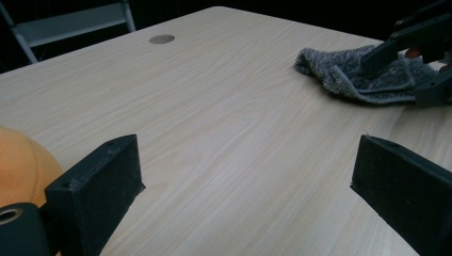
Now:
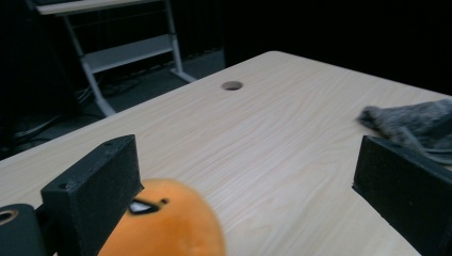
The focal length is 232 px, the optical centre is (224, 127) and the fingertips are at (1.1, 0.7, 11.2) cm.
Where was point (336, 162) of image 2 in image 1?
[262, 110]
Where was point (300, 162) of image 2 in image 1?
[220, 112]
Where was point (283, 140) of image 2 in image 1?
[205, 90]
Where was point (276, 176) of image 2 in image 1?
[188, 128]
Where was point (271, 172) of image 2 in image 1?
[183, 124]
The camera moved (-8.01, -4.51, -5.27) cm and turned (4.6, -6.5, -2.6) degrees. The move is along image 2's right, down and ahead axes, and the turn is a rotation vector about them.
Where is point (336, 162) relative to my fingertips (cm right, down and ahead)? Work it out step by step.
In image 1: (262, 110)
Lens distortion: small
Corrected for the turn = (262, 110) rotated by (-4.6, 6.5, 2.6) degrees = (290, 131)
Parallax in x = 290 - 336 = -46 px
Pixels from centre = 290 - 224 = 66 px
Depth = (focal length × move right - pixels from centre × move ahead) / parallax = (232 × (-8.01) - 66 × (-5.27)) / (-46) = (-1858.32 - (-347.82)) / (-46) = -1510.5 / (-46) = 32.8 cm
Right of the camera = (x - centre x) × depth / focal length = (336 - 224) × 32.8 / 232 = 15.8 cm
Down from the camera = (y - centre y) × depth / focal length = (162 - 127) × 32.8 / 232 = 4.9 cm
Offset = (right, down, depth) - fingertips = (15.8, 4.9, 32.8) - (1.1, 0.7, 11.2) = (14.7, 4.2, 21.6) cm
Would closing now pinch that exact spot? no
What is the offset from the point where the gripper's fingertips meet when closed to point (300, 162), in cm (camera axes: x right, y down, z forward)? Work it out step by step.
In image 1: (220, 112)
Lens distortion: small
Corrected for the turn = (220, 112) rotated by (-4.6, 6.5, 2.6) degrees = (247, 131)
Parallax in x = 247 - 300 = -53 px
Pixels from centre = 247 - 224 = 23 px
Depth = (focal length × move right - pixels from centre × move ahead) / parallax = (232 × (-8.01) - 23 × (-5.27)) / (-53) = (-1858.32 - (-121.21)) / (-53) = -1737.11 / (-53) = 32.8 cm
Right of the camera = (x - centre x) × depth / focal length = (300 - 224) × 32.8 / 232 = 10.7 cm
Down from the camera = (y - centre y) × depth / focal length = (162 - 127) × 32.8 / 232 = 4.9 cm
Offset = (right, down, depth) - fingertips = (10.7, 4.9, 32.8) - (1.1, 0.7, 11.2) = (9.6, 4.2, 21.6) cm
Would closing now pinch that exact spot? no
